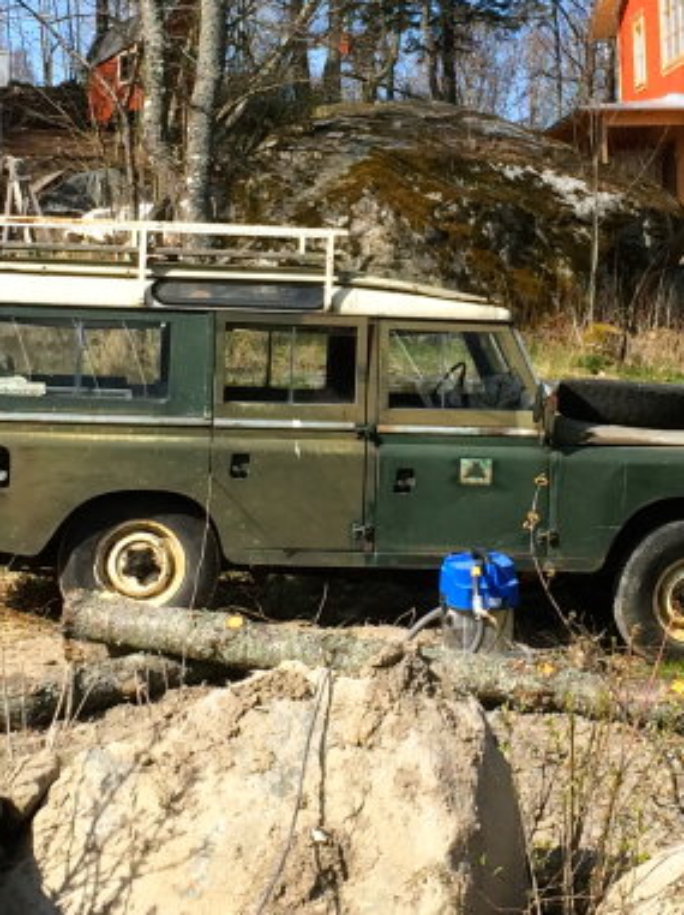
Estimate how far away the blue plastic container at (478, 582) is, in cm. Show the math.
Edge pixels: (437, 582), (519, 582)
Physical span ~ 36.1 cm
Span in the image = 519 - 437 = 82 px
Focal length ~ 1550 px
Distance = focal length * physical span / span in the image = 1550 * 36.1 / 82 = 682.4 cm
